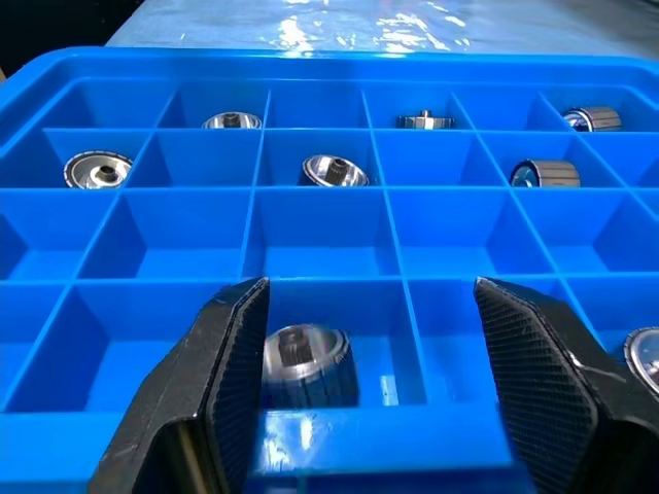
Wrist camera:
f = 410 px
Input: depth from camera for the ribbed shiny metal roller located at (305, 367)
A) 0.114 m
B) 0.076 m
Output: A)
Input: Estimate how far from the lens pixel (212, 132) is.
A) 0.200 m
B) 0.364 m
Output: A)
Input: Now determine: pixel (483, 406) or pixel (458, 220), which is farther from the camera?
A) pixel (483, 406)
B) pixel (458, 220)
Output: B)
